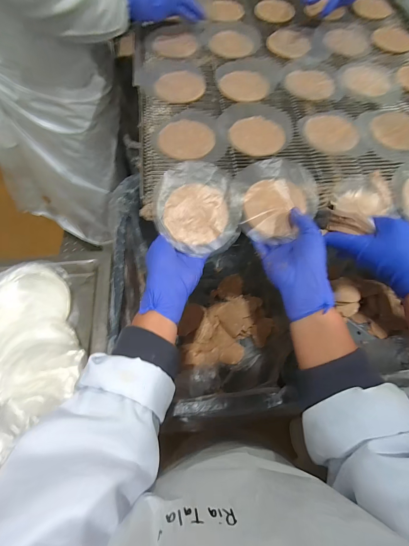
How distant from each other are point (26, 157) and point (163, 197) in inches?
23.19

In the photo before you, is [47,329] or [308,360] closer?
[308,360]

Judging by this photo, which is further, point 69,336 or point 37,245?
point 37,245

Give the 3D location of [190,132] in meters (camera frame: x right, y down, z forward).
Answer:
(-0.023, -0.225, 0.435)

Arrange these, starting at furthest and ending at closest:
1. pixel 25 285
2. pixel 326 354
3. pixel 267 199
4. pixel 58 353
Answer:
pixel 25 285 > pixel 58 353 > pixel 267 199 > pixel 326 354

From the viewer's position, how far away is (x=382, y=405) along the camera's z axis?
0.25 metres

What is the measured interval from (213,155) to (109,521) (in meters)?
0.44

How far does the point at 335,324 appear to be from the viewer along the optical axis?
0.30 m

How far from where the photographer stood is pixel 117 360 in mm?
283

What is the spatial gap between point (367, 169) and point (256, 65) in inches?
12.02

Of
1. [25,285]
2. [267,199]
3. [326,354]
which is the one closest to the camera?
[326,354]

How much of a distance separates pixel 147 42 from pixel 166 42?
38 mm

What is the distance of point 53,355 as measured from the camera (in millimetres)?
441

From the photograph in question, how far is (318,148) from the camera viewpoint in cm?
43.2

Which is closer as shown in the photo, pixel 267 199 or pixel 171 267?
pixel 171 267

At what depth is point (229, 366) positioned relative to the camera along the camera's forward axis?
0.68 m

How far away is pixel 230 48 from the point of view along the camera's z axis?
54.3cm

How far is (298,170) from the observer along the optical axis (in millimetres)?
379

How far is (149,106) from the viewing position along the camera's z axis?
1.536ft

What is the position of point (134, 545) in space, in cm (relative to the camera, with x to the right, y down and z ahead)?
(-4.6, 18.0, 17.9)

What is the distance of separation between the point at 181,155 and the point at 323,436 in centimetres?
40.5

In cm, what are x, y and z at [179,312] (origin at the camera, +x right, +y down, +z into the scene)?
(-3.2, 5.2, 34.9)

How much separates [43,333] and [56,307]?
0.05 metres
